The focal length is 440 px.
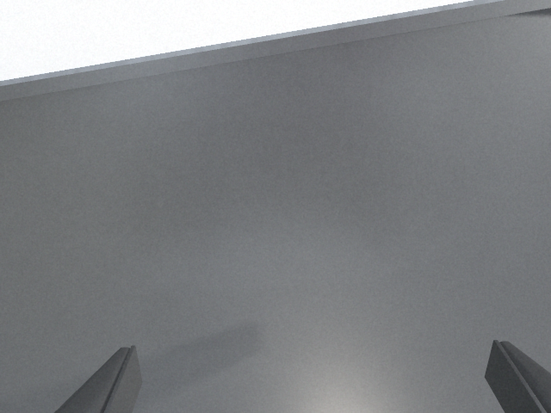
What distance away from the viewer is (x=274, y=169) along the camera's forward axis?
0.139m

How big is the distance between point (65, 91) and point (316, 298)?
107mm

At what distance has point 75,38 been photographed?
0.404ft

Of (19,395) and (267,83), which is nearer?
(267,83)

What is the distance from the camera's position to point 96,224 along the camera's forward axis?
144 mm

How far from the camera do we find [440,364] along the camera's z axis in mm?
178

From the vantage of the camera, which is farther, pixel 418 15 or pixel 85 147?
pixel 85 147

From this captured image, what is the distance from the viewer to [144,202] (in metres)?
0.142

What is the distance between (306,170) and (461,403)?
12.8cm

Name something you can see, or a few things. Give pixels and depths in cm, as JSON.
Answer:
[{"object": "tray", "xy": [285, 217], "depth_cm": 14.7}]

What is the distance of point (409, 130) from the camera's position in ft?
0.446

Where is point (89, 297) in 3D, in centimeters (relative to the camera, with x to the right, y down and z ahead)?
(-6.6, 3.2, 15.6)

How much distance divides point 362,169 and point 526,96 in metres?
0.053

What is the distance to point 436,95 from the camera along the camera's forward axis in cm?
13.2

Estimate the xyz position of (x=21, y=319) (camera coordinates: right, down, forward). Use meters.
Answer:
(-0.092, 0.041, 0.159)

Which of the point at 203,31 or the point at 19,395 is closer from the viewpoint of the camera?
the point at 203,31

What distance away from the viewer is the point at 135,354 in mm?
118

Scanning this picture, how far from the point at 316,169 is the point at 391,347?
0.268 ft
